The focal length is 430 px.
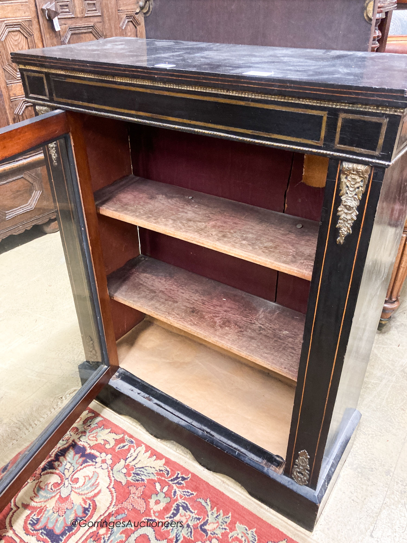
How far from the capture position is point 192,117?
95 cm

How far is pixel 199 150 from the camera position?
1397 mm

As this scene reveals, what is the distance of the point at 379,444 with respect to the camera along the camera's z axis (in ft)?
5.10

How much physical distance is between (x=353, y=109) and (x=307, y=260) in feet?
1.28

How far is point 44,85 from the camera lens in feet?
3.84

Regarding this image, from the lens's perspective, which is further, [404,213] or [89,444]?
[89,444]

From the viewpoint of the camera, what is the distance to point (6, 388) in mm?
1224

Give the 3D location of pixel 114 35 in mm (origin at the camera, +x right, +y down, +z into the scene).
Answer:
(-613, -1623, 2979)

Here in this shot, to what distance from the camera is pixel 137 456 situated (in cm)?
151

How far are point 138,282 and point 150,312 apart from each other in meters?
0.19

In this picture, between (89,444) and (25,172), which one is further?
(89,444)

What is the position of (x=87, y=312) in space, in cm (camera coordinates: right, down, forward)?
(-39, 14, 144)

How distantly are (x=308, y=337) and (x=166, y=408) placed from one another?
2.27 feet

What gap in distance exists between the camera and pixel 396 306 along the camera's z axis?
2055 millimetres

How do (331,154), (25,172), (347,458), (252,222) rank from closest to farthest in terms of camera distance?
(331,154) → (25,172) → (252,222) → (347,458)

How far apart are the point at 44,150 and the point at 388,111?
860 mm

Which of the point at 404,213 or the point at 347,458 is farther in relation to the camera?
the point at 347,458

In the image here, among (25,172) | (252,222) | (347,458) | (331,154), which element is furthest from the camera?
(347,458)

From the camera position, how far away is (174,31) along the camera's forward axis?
1.53 meters

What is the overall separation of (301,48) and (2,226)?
90cm

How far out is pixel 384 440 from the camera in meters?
1.57

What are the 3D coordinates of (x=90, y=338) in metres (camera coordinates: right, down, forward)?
(-0.39, 0.23, 1.50)

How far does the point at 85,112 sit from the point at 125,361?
98 centimetres
